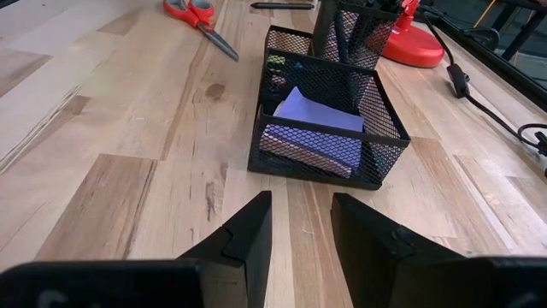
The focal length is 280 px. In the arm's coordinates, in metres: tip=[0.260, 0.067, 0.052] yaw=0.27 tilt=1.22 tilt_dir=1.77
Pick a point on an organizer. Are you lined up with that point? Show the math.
Organizer: pixel (340, 85)
Going straight down, the gripper lands at: (276, 278)
Gap right in the picture ≈ 0.056 m
Gap up in the picture ≈ 0.177 m
Picture right, in the arm's axes = (cos(yaw), sin(yaw)) = (cos(0.27), sin(0.27)) = (0.964, 0.267)
Picture up, in the arm's axes = (-sin(yaw), cos(yaw)) = (-0.267, 0.964)
Move = gap right × picture right + gap up × picture up = 0.056 × (0.964, 0.267) + 0.177 × (-0.267, 0.964) = (0.007, 0.186) m
Target = tip + move = (0.260, 0.067) + (0.007, 0.186) = (0.267, 0.253) m
Length of the move = √(0.007² + 0.186²) = 0.186 m
Lined up (within 0.02 m)? 0.186 ≥ 0.02, so no
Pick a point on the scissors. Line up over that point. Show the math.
Scissors: pixel (197, 13)
Going straight down, the gripper lands at: (276, 278)
Gap right in the picture ≈ -0.119 m
Gap up in the picture ≈ 0.347 m
Picture right, in the arm's axes = (cos(yaw), sin(yaw)) = (cos(0.27), sin(0.27)) = (0.964, 0.267)
Picture up, in the arm's axes = (-sin(yaw), cos(yaw)) = (-0.267, 0.964)
Move = gap right × picture right + gap up × picture up = -0.119 × (0.964, 0.267) + 0.347 × (-0.267, 0.964) = (-0.207, 0.303) m
Target = tip + move = (0.260, 0.067) + (-0.207, 0.303) = (0.053, 0.370) m
Length of the move = √((-0.207)² + 0.303²) = 0.367 m
Lined up before the move (within 0.02 m)? 0.367 ≥ 0.02, so no
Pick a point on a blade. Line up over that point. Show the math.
Blade: pixel (211, 34)
Going straight down, the gripper lands at: (276, 278)
Gap right in the picture ≈ -0.092 m
Gap up in the picture ≈ 0.310 m
Picture right, in the arm's axes = (cos(yaw), sin(yaw)) = (cos(0.27), sin(0.27)) = (0.964, 0.267)
Picture up, in the arm's axes = (-sin(yaw), cos(yaw)) = (-0.267, 0.964)
Move = gap right × picture right + gap up × picture up = -0.092 × (0.964, 0.267) + 0.310 × (-0.267, 0.964) = (-0.171, 0.274) m
Target = tip + move = (0.260, 0.067) + (-0.171, 0.274) = (0.089, 0.341) m
Length of the move = √((-0.171)² + 0.274²) = 0.323 m
Lined up before the move (within 0.02 m)? 0.323 ≥ 0.02, so no
